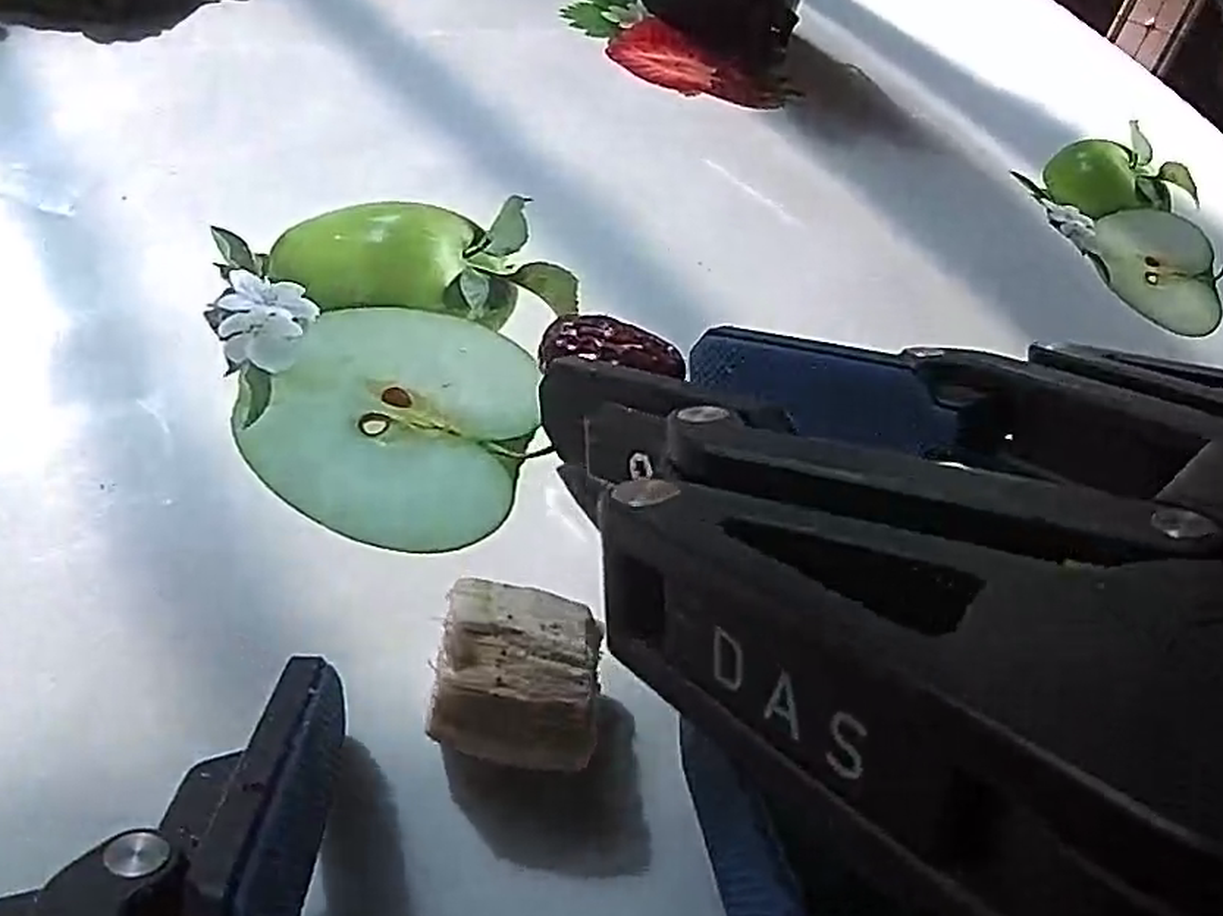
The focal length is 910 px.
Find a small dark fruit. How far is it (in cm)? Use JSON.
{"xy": [586, 336], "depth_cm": 16.2}
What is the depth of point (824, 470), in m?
0.084
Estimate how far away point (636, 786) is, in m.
0.128
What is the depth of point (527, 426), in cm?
16.7
